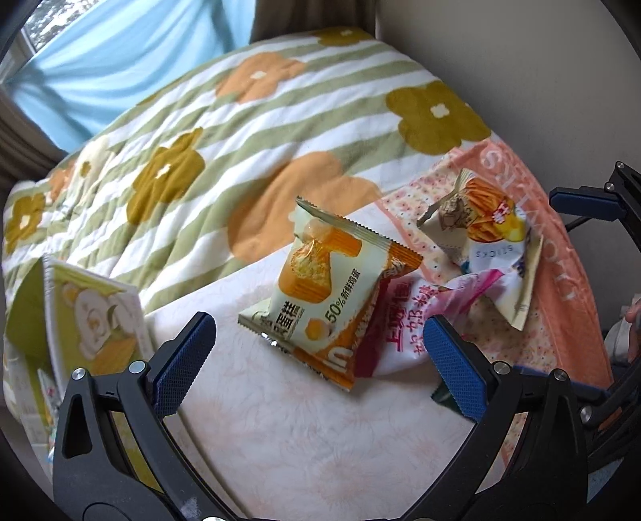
In this image, the depth of the pale cloth at (281, 421) is roughly 19 centimeters.
From where the picture was taken, the flower blanket at (224, 132) is about 58 centimeters away.
Of the spot at (406, 224) and the spot at (488, 288), the shallower in depth is the spot at (488, 288).
Relative to the camera, the spot at (484, 330) sits at a depth of 20 centimeters.
